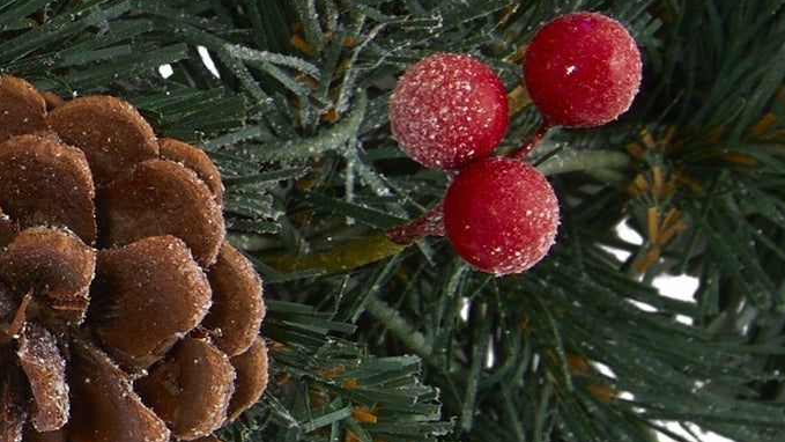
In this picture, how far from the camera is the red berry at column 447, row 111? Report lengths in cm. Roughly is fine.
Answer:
27 cm.
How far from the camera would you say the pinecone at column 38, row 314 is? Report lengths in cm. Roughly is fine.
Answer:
26 cm.
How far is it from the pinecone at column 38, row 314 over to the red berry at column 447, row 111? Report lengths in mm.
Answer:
49 mm.
